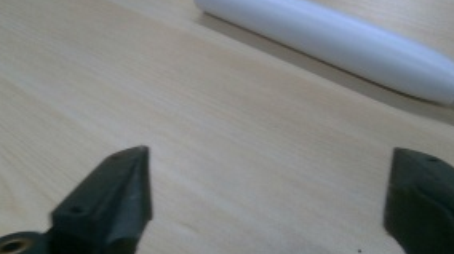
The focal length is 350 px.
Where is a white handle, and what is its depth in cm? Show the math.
Location: (346, 40)
Endpoints: (376, 82), (395, 34)
Size in pixels = √((395 - 376)² + (82 - 34)²) = 52 px
True size ≈ 2.4 cm
Depth = focal length × true size / size in pixels = 350 × 2.4 / 52 = 16.2 cm
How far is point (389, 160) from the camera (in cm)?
15.7
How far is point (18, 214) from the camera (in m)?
0.15
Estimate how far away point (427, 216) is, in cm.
7.9
